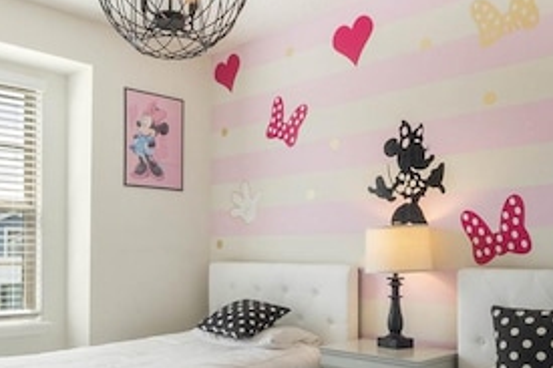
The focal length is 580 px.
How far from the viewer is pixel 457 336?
9.39ft

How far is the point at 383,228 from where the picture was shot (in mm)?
3007

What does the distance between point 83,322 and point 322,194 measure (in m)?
1.67

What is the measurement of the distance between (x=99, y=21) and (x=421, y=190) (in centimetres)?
217

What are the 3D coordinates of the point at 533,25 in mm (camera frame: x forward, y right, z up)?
(2879, 1135, 687)

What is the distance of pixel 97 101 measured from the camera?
11.9ft

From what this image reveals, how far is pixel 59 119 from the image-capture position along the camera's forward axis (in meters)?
3.75

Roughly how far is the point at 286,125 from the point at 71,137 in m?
1.39

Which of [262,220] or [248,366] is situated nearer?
[248,366]

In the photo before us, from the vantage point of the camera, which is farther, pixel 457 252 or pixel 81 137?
pixel 81 137

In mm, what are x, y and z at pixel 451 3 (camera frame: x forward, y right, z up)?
(3154, 846, 871)

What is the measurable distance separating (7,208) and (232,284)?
1497mm

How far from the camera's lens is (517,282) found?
2620 millimetres

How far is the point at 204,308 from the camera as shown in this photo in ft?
13.4

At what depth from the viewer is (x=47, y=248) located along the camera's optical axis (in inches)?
141

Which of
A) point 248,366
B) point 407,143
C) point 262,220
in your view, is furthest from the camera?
point 262,220

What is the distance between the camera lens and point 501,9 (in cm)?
298

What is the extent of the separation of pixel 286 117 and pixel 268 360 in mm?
1631

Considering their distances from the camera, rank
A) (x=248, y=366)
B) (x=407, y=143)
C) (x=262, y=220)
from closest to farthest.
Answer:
(x=248, y=366)
(x=407, y=143)
(x=262, y=220)

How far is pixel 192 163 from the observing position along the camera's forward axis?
13.4 feet

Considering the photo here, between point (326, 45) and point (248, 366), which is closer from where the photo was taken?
point (248, 366)

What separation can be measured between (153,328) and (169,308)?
0.18 m

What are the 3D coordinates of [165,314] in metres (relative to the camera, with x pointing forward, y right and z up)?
(3.84, -0.76, -0.90)
